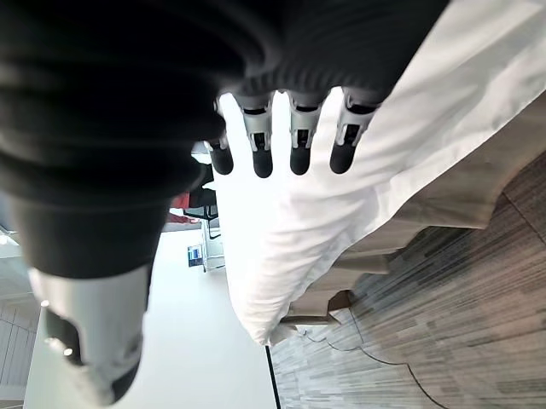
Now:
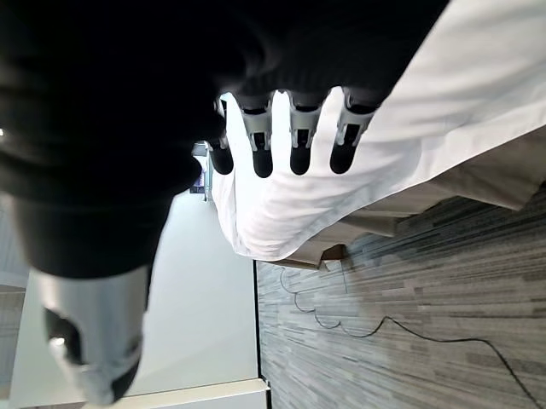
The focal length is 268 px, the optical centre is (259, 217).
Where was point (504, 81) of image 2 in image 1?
[416, 135]
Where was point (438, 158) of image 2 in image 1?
[391, 198]
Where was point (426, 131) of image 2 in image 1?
[374, 179]
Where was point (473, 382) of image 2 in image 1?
out of view
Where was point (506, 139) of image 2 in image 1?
[435, 175]
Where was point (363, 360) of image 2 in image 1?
out of view
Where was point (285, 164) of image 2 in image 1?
[269, 223]
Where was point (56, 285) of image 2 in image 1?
on the gripper
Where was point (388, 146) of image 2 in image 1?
[349, 195]
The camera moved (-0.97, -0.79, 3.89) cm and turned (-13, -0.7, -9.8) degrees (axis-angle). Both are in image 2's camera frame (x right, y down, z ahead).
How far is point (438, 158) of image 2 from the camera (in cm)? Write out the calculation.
In image 1: (391, 198)
Lens distortion: small
With the camera's turn undone = (391, 198) rotated by (13, 0.7, 9.8) degrees = (406, 159)
Disparity in x = 406 − 438 = -32 px
Pixels from centre = 406 − 259 = 147 px
Depth = (focal length × move right − pixels from centre × move ahead) / disparity = (268 × (-0.97) − 147 × 3.89) / (-32) = (-259.96 − 571.83) / (-32) = -831.79 / (-32) = 26.0 cm
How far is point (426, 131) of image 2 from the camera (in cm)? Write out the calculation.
In image 1: (374, 179)
Lens distortion: small
With the camera's turn undone = (374, 179) rotated by (13, 0.7, 9.8) degrees = (394, 136)
Disparity in x = 394 − 426 = -32 px
Pixels from centre = 394 − 259 = 135 px
Depth = (focal length × move right − pixels from centre × move ahead) / disparity = (268 × (-0.97) − 135 × 3.89) / (-32) = (-259.96 − 525.15) / (-32) = -785.11 / (-32) = 24.5 cm
